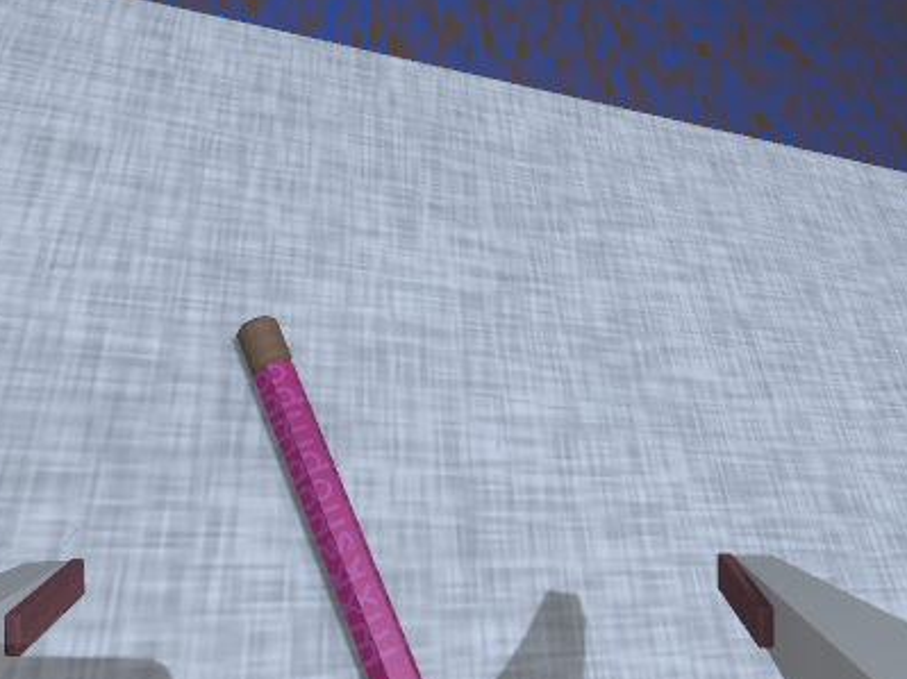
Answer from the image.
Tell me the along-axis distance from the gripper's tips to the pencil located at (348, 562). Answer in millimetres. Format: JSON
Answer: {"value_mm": 22}
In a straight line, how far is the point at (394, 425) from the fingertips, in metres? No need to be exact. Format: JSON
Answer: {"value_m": 0.05}
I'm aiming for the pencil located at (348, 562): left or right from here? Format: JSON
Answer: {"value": "left"}
